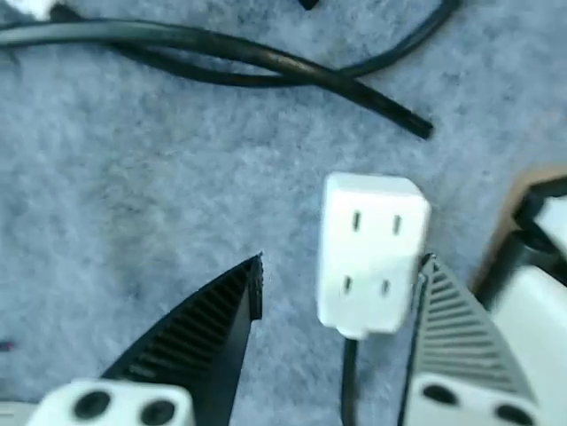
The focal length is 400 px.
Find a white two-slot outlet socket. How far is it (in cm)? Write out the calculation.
Location: (372, 254)
Edge pixels: (319, 253), (415, 261)
Size in the image = sqrt((415 - 319)**2 + (261 - 253)**2) = 96 px
Real size ~ 2.8 cm
Distance from the camera = focal length * real size / size in the image = 400 * 2.8 / 96 = 11.7 cm
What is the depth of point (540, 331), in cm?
13.2
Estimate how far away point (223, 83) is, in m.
0.12
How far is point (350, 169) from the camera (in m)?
0.13
